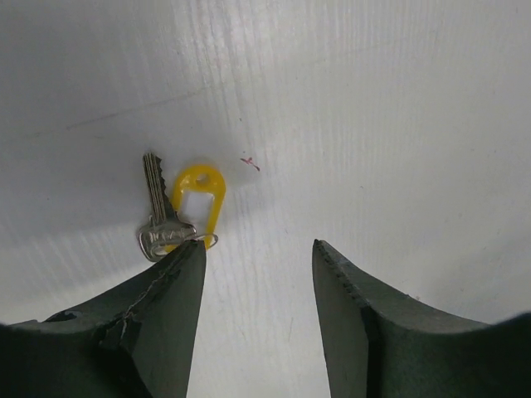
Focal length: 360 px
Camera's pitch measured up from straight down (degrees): 39
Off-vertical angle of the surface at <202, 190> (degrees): 87
